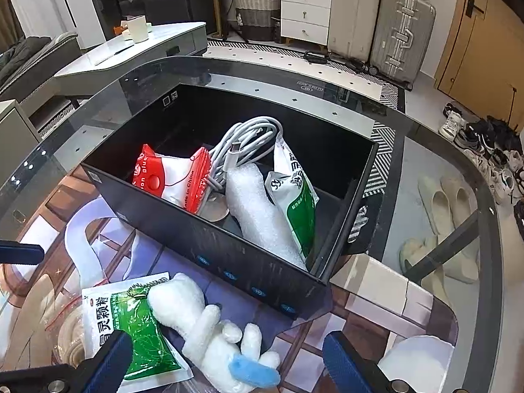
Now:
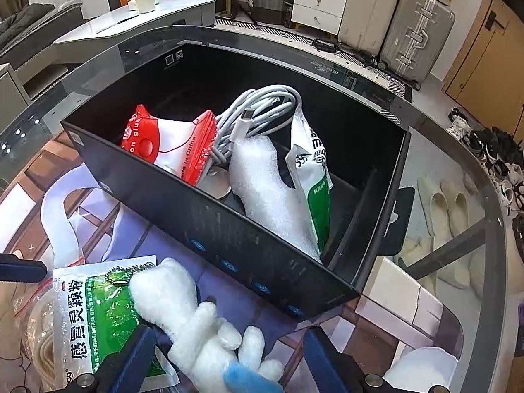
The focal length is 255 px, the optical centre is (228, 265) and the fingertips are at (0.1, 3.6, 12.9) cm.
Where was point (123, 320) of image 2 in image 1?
[144, 326]
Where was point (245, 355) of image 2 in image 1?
[245, 347]
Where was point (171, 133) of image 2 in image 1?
[174, 169]
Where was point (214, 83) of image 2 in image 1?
[206, 117]
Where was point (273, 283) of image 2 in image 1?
[267, 287]
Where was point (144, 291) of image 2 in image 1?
[161, 302]
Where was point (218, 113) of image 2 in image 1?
[212, 146]
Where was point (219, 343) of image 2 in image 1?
[223, 338]
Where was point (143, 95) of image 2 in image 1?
[146, 134]
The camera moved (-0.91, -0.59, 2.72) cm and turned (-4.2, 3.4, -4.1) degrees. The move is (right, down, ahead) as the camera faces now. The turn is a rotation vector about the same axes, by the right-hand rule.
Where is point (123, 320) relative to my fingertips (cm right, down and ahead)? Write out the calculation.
Match in image 1: (144, 326)
Lens distortion: small
With the camera's turn undone = (144, 326) rotated by (4.2, -3.4, 4.1) degrees = (125, 301)
Parallax in y = 301 - 320 = -19 px
Pixels from centre = 301 - 265 = 36 px
Depth = (focal length * move down - pixels from centre * move ahead) / parallax = (255 * (-0.59) - 36 * 2.72) / (-19) = (-150.45 - 97.92) / (-19) = -248.37 / (-19) = 13.1 cm
Right of the camera: about -5.8 cm
Down from the camera: about 3.0 cm
Offset = (right, down, depth) - fingertips = (-5.8, 3.0, 13.1) - (0.1, 3.6, 12.9) = (-5.9, -0.6, 0.2) cm
If I closed now, would that point be between the fingertips? no
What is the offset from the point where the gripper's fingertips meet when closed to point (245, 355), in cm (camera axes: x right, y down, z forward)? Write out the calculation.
Match in image 1: (245, 347)
Lens distortion: small
With the camera's turn undone = (245, 347) rotated by (4.2, -3.4, 4.1) degrees = (225, 327)
Parallax in y = 327 - 355 = -28 px
Pixels from centre = 327 - 265 = 62 px
Depth = (focal length * move down - pixels from centre * move ahead) / parallax = (255 * (-0.59) - 62 * 2.72) / (-28) = (-150.45 - 168.64) / (-28) = -319.09 / (-28) = 11.4 cm
Right of the camera: about 0.8 cm
Down from the camera: about 4.2 cm
Offset = (right, down, depth) - fingertips = (0.8, 4.2, 11.4) - (0.1, 3.6, 12.9) = (0.7, 0.6, -1.5) cm
If I closed now, would that point be between the fingertips? yes
